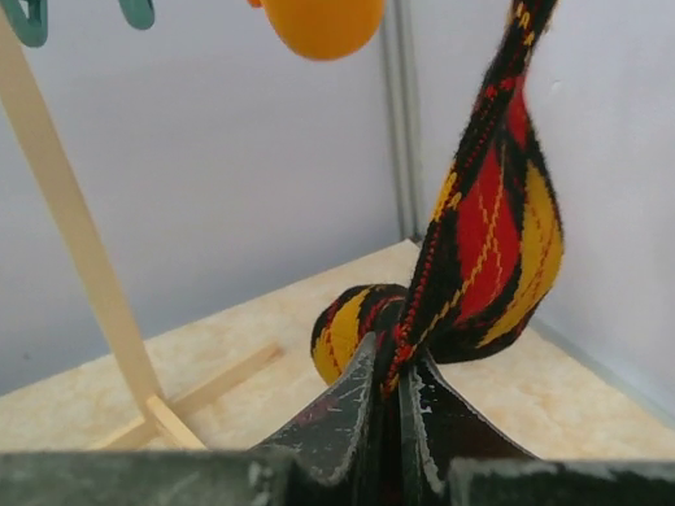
nearer item, pixel (30, 292) vs pixel (323, 206) ... pixel (30, 292)
nearer item, pixel (660, 56) vs pixel (166, 158) ... pixel (660, 56)
nearer item, pixel (545, 353) vs pixel (142, 234) ... pixel (545, 353)
